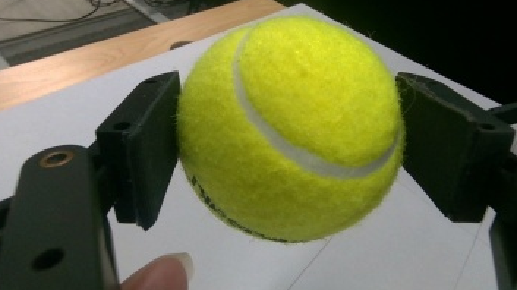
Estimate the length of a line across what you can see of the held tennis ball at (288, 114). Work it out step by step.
Actual size ≈ 5.4 cm
Endpoints: (273, 18), (308, 240)
Size in the image = √((308 − 273)² + (240 − 18)²) = 225 px
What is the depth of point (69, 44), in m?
1.556
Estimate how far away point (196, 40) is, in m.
0.492
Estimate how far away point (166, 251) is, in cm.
23.0
